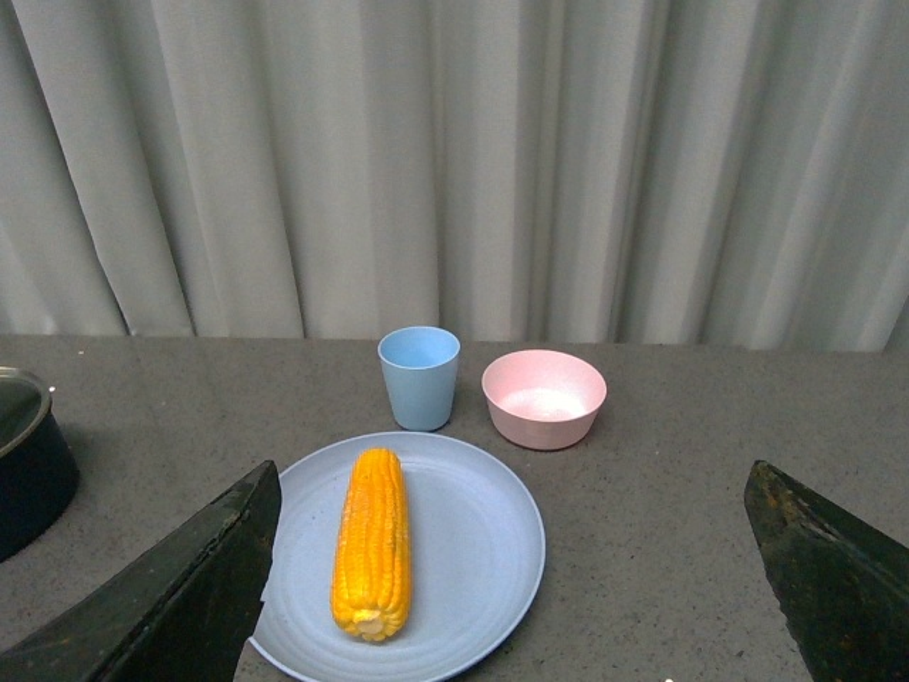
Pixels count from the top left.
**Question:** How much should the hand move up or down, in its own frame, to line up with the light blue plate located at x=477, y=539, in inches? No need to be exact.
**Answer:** 11 inches down

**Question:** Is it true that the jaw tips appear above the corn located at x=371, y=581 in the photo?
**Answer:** yes

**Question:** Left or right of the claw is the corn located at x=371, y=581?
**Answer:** left

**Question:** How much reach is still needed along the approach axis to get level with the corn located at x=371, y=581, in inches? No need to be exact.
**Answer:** 6 inches

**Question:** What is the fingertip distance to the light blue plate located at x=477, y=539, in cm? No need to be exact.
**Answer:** 35 centimetres

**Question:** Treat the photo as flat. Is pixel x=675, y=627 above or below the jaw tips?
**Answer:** below

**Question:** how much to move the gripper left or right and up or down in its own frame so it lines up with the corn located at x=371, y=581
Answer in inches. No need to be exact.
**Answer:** 2 inches left, 9 inches down

